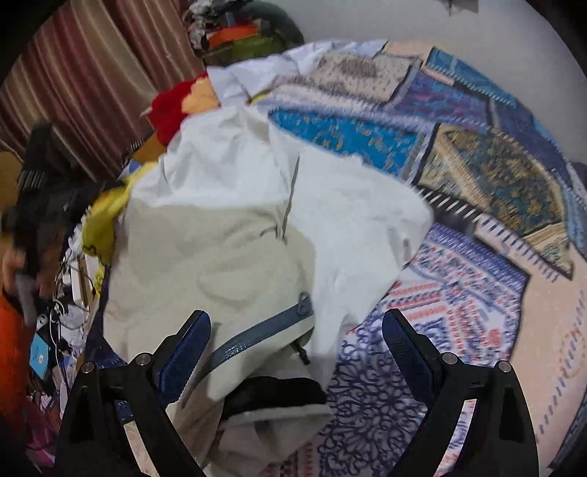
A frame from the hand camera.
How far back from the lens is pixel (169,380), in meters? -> The z-distance from the camera to pixel (169,380) is 0.065 meters.
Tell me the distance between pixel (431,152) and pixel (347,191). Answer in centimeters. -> A string stretched from pixel (431,152) to pixel (347,191) would measure 12.7 centimeters.
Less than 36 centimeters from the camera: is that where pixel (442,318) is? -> Yes.
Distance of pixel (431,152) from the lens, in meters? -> Seen from the camera, pixel (431,152) lies at a depth of 0.223 meters.
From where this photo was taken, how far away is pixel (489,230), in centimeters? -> The depth of pixel (489,230) is 15.7 centimeters.
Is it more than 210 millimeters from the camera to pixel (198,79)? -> Yes.
